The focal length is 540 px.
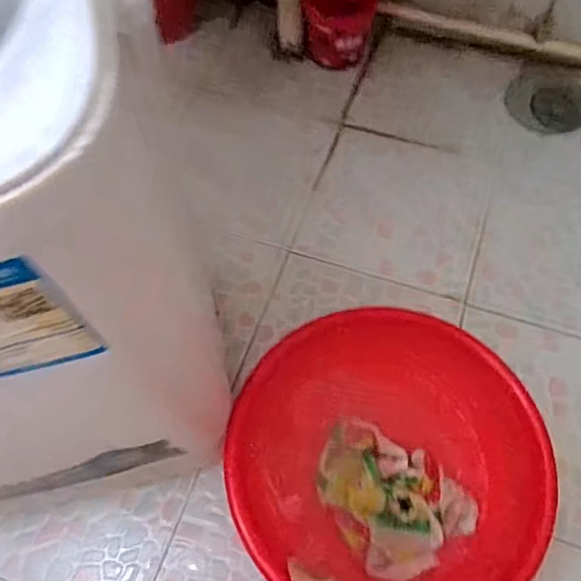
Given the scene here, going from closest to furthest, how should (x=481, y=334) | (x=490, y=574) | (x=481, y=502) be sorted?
(x=490, y=574)
(x=481, y=502)
(x=481, y=334)

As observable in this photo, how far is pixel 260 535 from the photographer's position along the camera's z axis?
59.9cm

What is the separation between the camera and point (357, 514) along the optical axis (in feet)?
2.254

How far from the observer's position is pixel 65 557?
0.689 meters

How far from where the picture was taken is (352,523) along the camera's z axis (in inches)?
27.12

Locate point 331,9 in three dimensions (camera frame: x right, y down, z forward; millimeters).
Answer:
(75, -520, 1013)

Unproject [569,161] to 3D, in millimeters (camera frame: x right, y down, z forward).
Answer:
(492, -227, 972)

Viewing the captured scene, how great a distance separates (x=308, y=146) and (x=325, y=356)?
0.426 meters

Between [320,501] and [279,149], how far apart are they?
592 mm

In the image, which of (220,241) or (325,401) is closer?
(325,401)

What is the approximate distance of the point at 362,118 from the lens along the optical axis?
3.343 feet

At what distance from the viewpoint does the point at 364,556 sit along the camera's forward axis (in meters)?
0.662

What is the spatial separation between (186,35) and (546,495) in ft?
3.281

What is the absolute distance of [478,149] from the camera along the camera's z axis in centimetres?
97.5

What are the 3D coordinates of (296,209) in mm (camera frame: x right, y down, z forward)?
(10, -140, 936)

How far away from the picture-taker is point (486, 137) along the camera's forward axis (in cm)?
98.5

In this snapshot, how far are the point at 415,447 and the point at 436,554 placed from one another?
0.437 ft

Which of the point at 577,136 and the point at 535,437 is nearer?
the point at 535,437

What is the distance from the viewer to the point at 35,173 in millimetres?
190

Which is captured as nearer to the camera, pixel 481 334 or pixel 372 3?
pixel 481 334

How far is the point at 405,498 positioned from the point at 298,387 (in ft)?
0.652

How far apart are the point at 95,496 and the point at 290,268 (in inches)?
17.57

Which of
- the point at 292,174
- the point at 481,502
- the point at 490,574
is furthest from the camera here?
the point at 292,174
